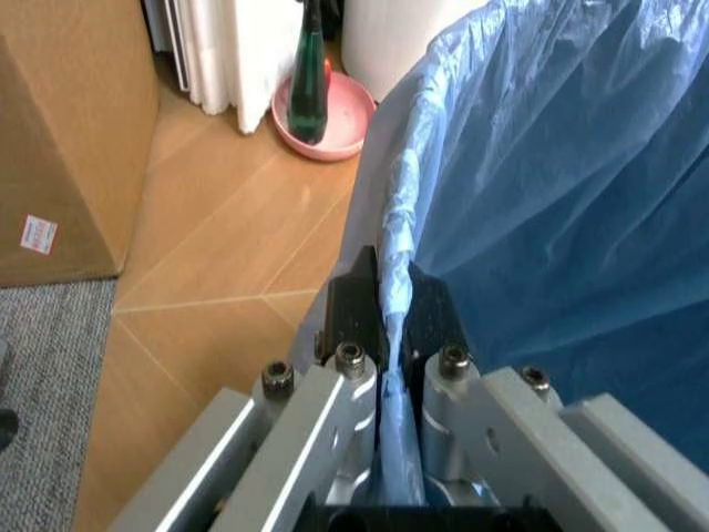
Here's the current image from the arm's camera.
Query: How much farther into the scene does point [214, 269] lie than point [462, 84], in inches? Round it. Leave out the unit.
Result: 15
Query: Roughly how much farther back than point [295, 429] is point [39, 283], in inches? Round it. Leave out the unit.
Result: 16
Query: What depth would a depth sensor at the camera report for the small white-and-red sticker seen at [37, 234], in inches? Round it. Leave out the unit.
Result: 17
Query: what depth is the brown cardboard box seen at [67, 132] at
Give it in inches. Round it. Leave out the unit.
Result: 15
Query: Depth-wise, how much farther is point [151, 392] than point [685, 70], in inches? Round it. Leave out the unit.
Result: 11
Query: Tell me the distance between the camera and point [150, 105]. Give it in inches. Round it. Leave out the unit.
Result: 24
